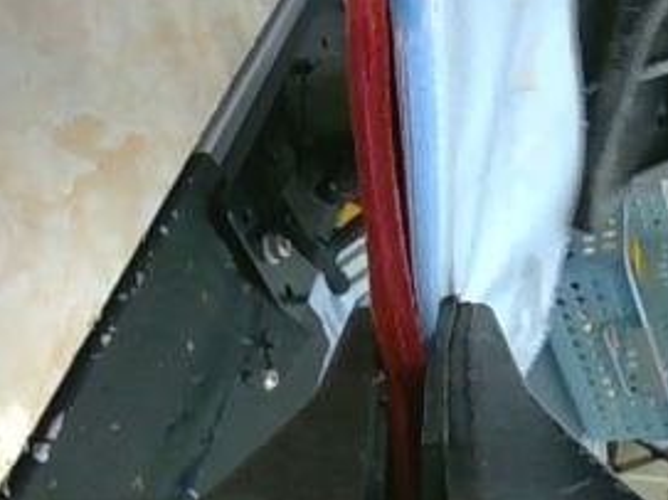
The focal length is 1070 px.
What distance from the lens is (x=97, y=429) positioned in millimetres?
335

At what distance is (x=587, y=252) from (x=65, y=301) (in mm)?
504

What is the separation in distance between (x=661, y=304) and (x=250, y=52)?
0.590 m

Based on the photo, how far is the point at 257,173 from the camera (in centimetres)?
44.0

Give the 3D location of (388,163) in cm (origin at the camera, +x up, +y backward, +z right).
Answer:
(0.9, -11.6, 0.6)

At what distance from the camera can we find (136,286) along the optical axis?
1.199 feet

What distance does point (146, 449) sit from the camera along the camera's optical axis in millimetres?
354

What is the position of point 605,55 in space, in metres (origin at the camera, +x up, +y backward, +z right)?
(0.037, -0.196, 0.051)

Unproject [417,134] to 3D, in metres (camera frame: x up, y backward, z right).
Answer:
(0.013, -0.117, 0.009)

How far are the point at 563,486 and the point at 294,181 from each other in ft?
1.253

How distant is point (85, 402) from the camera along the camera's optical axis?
33.1cm

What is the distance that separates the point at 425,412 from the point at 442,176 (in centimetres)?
2.9

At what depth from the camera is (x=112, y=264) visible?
1.176 ft

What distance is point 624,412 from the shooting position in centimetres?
86.3

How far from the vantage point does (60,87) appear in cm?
34.7

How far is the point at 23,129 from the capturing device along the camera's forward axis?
32.7 centimetres

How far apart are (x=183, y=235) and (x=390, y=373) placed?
0.934 feet

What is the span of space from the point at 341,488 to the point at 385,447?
0.045 ft
